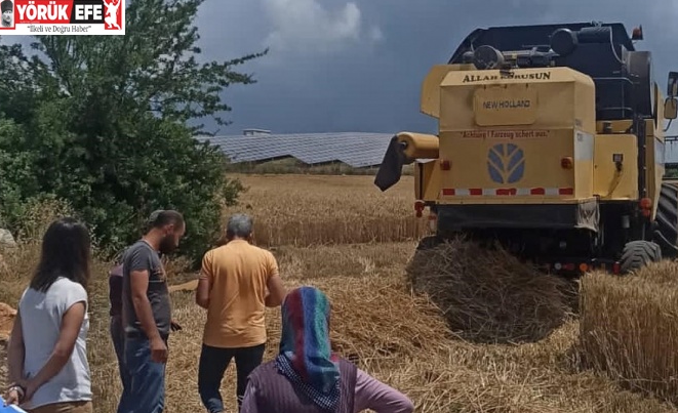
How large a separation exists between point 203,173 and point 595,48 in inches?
351

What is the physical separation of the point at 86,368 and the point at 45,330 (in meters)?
0.29

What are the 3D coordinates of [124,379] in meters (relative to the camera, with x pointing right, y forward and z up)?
(-1.39, 6.00, -1.13)

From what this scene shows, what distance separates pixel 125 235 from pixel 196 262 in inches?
84.0

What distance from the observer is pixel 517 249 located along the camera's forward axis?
32.7 feet

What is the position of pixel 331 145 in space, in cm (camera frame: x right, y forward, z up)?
(-49, 6302, 421)

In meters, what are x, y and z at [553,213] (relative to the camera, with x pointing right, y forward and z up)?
(2.04, 8.74, -0.07)

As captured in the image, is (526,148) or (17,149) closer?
(526,148)

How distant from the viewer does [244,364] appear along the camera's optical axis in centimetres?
622

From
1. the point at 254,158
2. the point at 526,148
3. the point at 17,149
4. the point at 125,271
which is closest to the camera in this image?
the point at 125,271

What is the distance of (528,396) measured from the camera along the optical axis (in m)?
6.20

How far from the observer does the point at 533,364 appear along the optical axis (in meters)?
7.87

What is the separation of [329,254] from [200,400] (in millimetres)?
11781

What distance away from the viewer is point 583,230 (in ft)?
30.5

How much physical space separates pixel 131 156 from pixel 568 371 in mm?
10218

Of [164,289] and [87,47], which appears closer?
[164,289]

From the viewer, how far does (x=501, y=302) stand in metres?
9.26

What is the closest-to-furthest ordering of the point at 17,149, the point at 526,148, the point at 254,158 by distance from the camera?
the point at 526,148, the point at 17,149, the point at 254,158

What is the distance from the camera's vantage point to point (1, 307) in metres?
9.39

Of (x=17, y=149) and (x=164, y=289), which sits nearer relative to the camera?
(x=164, y=289)

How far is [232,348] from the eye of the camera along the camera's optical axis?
6146 mm

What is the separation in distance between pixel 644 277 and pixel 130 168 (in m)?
10.1

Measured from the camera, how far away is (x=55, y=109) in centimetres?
1497
